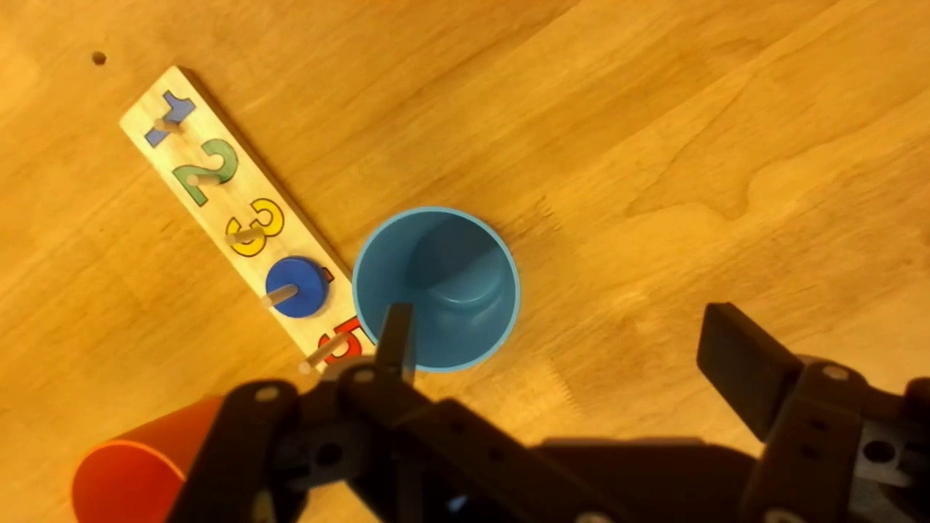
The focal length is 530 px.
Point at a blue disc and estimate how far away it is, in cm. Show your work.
Position in the image: (306, 279)
Opposite edges: (267, 278), (327, 295)
Span in pixels = √((327 − 267)² + (295 − 278)²) = 62 px
Physical span ≈ 3.9 cm
Depth = focal length × physical span ÷ span in pixels = 530 × 3.9 ÷ 62 = 33.3 cm
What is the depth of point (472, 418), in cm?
9.2
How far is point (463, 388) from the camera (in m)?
0.339
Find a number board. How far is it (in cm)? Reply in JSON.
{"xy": [243, 214], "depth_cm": 33.4}
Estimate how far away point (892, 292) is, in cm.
29.2
